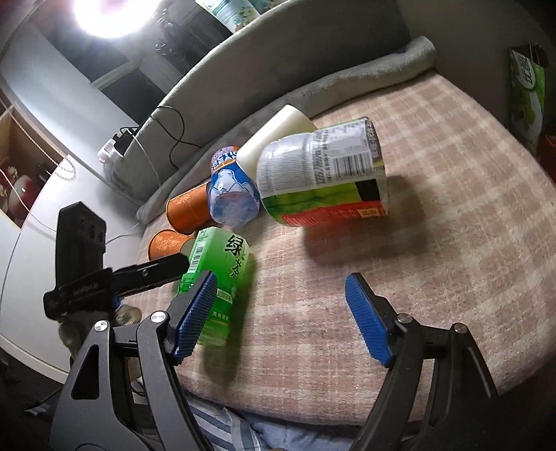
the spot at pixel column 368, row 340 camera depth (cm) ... 8
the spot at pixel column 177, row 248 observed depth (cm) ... 26
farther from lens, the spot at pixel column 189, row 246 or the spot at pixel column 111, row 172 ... spot at pixel column 111, row 172
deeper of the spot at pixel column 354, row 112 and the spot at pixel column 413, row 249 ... spot at pixel column 354, row 112
